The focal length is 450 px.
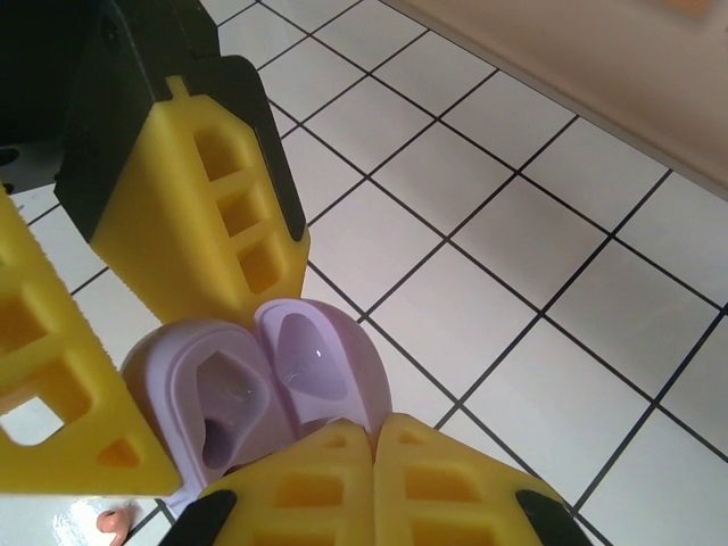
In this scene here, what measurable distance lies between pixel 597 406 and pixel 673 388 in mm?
59

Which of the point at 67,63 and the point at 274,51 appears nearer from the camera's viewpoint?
the point at 67,63

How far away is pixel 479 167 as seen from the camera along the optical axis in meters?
0.426

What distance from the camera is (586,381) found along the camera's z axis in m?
0.333

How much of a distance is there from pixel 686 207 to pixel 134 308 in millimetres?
489

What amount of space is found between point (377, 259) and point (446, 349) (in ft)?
0.319

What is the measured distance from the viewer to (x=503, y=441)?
319 mm

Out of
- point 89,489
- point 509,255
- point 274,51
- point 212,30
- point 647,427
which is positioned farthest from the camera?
point 274,51

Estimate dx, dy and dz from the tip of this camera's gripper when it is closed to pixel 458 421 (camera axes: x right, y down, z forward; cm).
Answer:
(6.7, 7.0, 23.4)

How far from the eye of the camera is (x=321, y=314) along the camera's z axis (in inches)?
3.15

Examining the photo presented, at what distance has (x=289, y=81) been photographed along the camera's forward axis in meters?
0.495

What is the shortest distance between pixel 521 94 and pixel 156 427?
0.487 m

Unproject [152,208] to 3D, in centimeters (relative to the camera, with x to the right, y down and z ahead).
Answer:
(-4.2, -1.4, 8.8)

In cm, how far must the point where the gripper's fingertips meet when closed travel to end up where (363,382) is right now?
1.8

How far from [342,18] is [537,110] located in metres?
0.260

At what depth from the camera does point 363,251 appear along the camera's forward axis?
15.51 inches

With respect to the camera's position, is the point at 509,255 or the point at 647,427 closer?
the point at 647,427

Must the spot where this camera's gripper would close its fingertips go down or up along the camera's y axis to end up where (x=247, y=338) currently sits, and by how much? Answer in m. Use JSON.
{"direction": "up", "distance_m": 0.023}

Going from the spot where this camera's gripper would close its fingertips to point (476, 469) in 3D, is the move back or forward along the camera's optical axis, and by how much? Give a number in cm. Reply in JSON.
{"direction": "back", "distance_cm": 2.4}

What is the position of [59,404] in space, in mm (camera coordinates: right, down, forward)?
(-45, 19, 66)

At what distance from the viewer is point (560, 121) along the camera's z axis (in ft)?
1.459

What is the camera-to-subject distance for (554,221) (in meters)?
0.395

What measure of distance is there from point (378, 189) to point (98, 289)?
26.6 cm

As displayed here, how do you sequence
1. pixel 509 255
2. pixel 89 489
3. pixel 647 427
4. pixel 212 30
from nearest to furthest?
pixel 89 489 < pixel 212 30 < pixel 647 427 < pixel 509 255

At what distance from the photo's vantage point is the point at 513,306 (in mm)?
363

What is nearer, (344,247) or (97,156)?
(97,156)

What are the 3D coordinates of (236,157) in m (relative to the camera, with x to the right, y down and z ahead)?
(-0.026, -0.024, 0.090)
